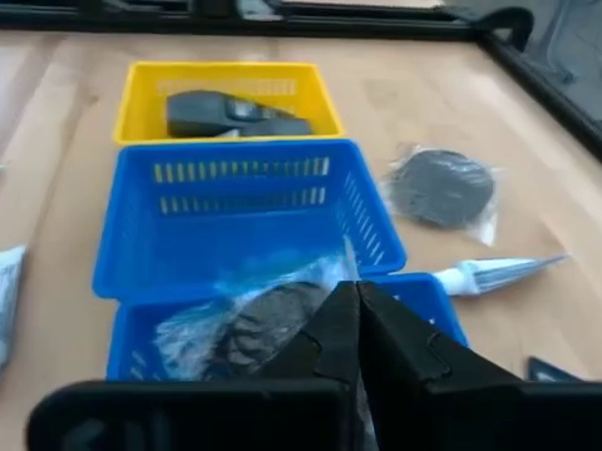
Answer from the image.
the point at x=62, y=77 depth from viewpoint (m)	0.407
closer to viewer the point at x=405, y=292 vs the point at x=245, y=231	point at x=405, y=292
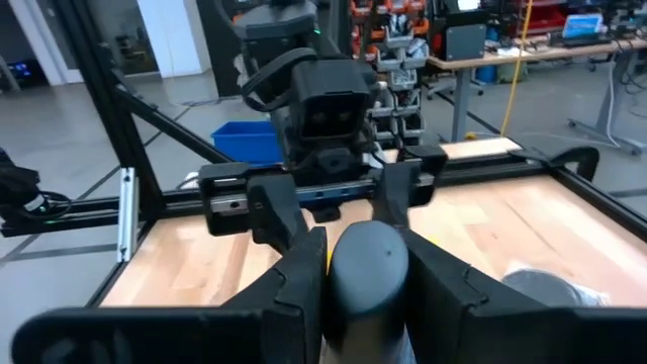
the point at x=367, y=305 depth from viewpoint (m)	0.072
closer to viewer the point at x=327, y=243 vs the point at x=499, y=131	point at x=327, y=243
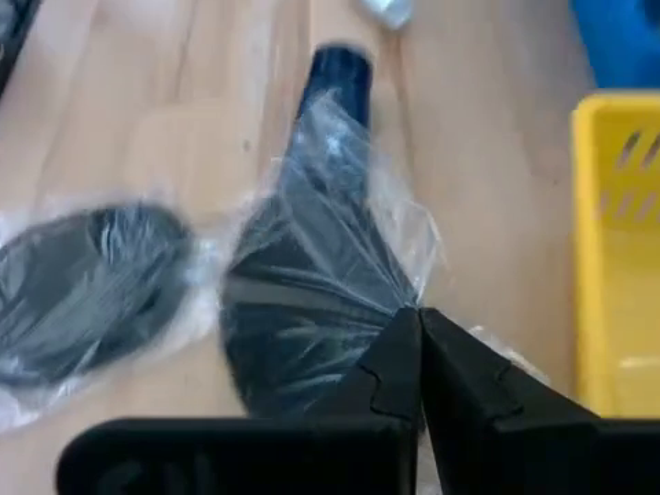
the point at x=509, y=259 depth from viewpoint (m)	0.159
closer to viewer the point at x=563, y=223 vs the point at x=19, y=80	point at x=563, y=223
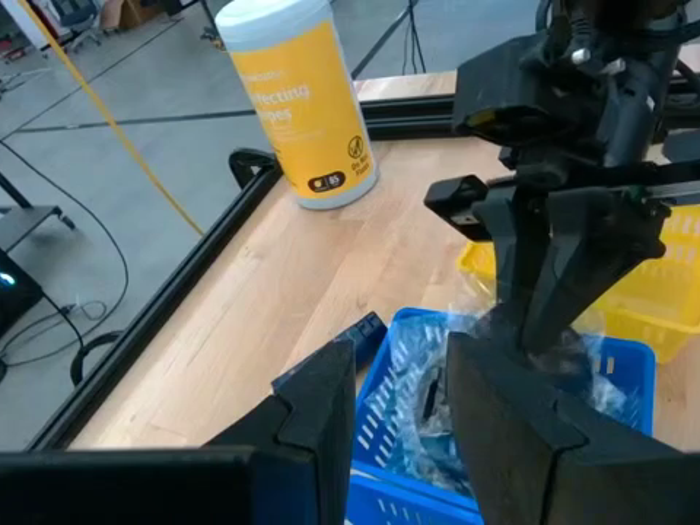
the point at x=94, y=32 depth from viewpoint (m)	6.009
closer to viewer the point at x=257, y=50 vs the point at x=646, y=72	point at x=646, y=72
